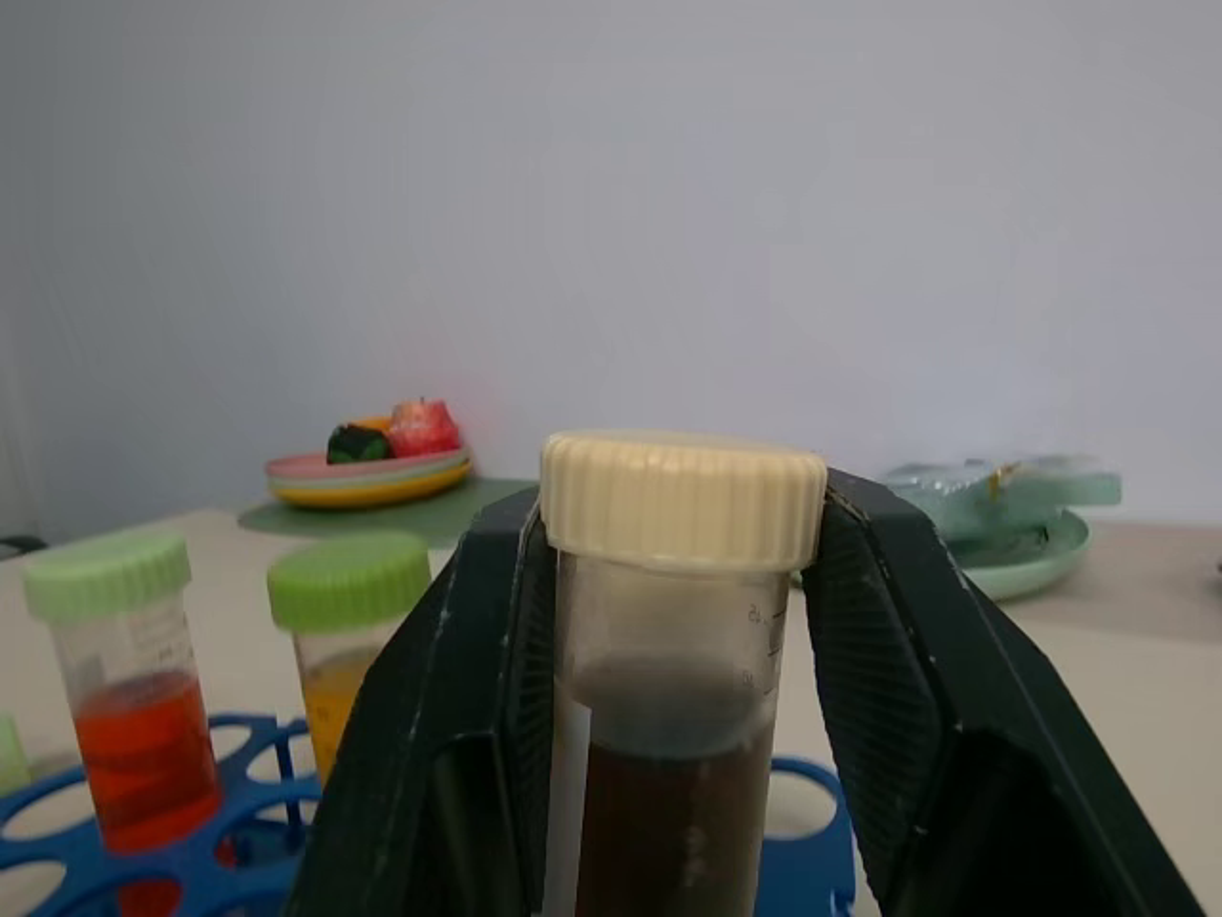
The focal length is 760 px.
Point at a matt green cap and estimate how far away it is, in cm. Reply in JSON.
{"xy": [358, 581], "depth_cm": 16.6}
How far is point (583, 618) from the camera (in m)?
0.081
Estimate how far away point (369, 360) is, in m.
0.832
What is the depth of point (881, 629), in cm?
6.7
